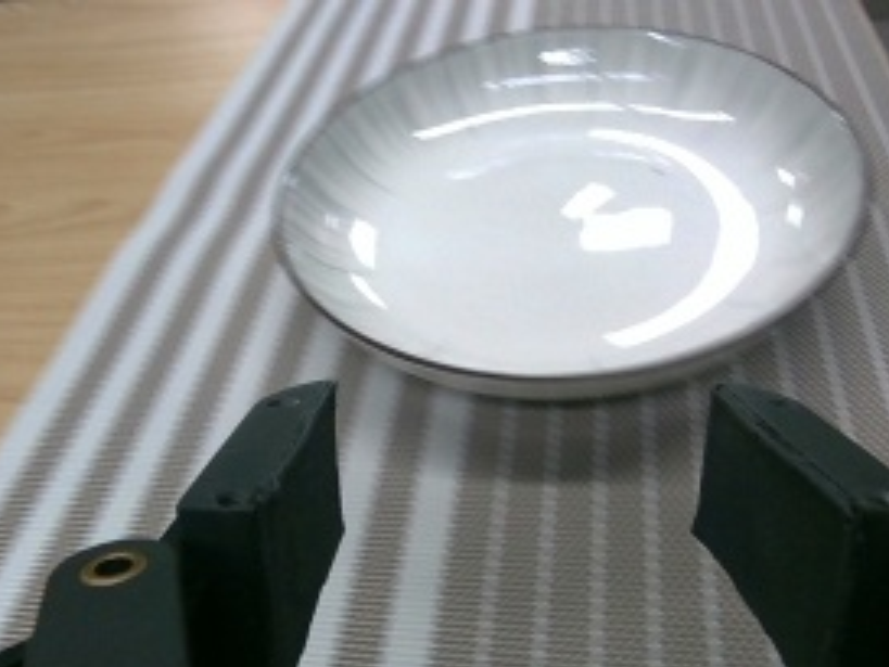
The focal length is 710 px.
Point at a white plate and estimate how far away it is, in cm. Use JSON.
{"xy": [574, 203], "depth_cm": 25.1}
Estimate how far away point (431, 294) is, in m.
0.232
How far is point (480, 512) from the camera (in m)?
0.185
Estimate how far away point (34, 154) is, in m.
0.346
